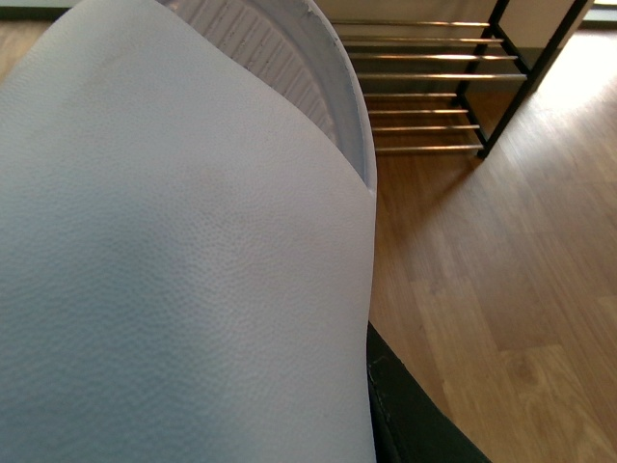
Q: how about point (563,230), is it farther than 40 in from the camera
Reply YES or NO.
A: NO
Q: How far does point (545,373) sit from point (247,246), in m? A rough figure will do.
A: 0.63 m
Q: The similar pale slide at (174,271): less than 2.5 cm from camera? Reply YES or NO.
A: NO
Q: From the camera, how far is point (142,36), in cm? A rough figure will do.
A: 7 cm
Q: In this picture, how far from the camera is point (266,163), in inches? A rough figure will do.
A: 3 in
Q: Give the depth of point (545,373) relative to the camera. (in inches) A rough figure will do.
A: 21 in
